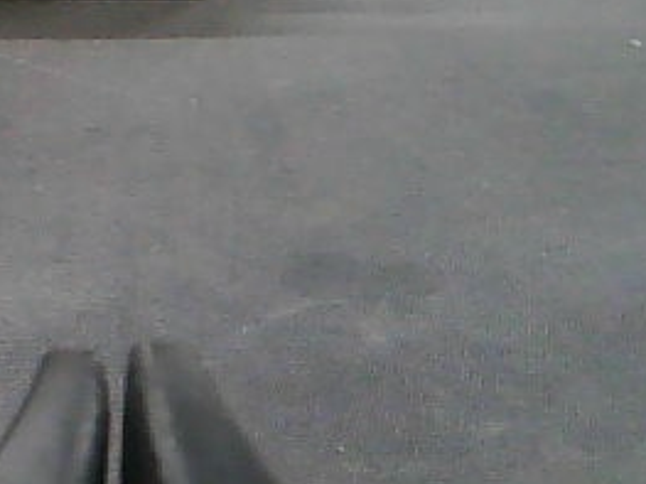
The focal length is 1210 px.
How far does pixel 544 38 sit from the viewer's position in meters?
0.89

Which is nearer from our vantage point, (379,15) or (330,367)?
(330,367)

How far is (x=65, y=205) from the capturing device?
58.9 centimetres

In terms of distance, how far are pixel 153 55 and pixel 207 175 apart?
0.21m

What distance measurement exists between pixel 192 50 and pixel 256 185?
0.778 feet

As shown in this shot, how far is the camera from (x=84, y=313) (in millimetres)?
494

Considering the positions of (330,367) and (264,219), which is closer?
(330,367)

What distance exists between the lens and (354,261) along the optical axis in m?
0.55

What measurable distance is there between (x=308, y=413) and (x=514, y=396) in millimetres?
77

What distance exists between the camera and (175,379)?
0.11 metres

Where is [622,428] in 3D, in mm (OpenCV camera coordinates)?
(101, 63, 453)

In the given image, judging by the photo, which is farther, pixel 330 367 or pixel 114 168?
pixel 114 168

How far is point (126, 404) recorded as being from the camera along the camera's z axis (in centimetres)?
11.5

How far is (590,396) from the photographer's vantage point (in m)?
0.47

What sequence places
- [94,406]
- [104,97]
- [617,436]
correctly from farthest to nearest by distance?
[104,97] > [617,436] > [94,406]

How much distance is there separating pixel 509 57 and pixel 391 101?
0.13 m

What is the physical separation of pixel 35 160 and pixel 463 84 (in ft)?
0.95

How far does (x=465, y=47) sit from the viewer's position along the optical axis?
864mm

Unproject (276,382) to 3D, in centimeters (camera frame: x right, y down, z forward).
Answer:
(-1.8, 5.2, 46.1)

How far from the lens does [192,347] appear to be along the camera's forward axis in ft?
1.57

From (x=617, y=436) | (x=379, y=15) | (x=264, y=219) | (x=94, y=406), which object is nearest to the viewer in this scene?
(x=94, y=406)

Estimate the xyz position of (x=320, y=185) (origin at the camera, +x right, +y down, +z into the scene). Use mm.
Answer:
(-1, -29, 630)

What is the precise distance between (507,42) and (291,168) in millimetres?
286
